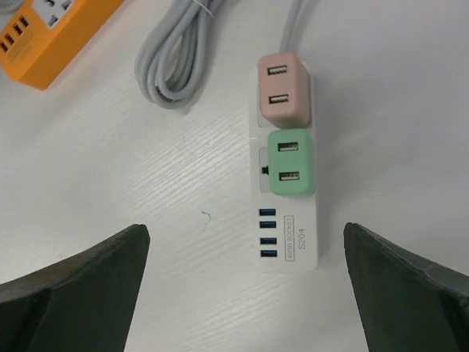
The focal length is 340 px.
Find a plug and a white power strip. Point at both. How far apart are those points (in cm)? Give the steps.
Plug: pixel (282, 71), depth ≈ 20.6 cm
White power strip: pixel (289, 252), depth ≈ 25.3 cm
Difference in the image plane ≈ 11.8 cm
Depth difference = 25.3 - 20.6 = 4.7 cm
Total distance = √(difference in the image plane² + depth difference²) = √(11.8² + 4.7²) = 12.7 cm
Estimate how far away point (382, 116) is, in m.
0.265
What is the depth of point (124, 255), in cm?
12.1
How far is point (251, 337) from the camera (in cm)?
29.1
